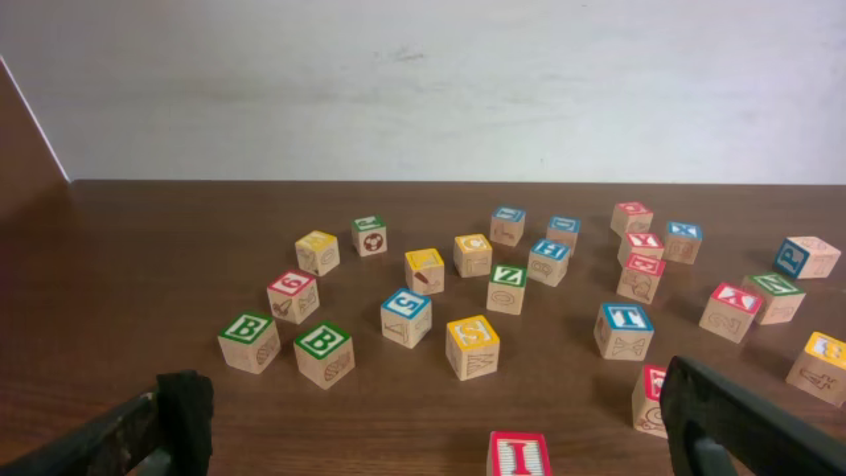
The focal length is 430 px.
<question>Tell me if the cube at 247,339 would slide into a 60 millimeters opening without touching the sides. Answer yes or no.</question>
<answer>Yes.</answer>
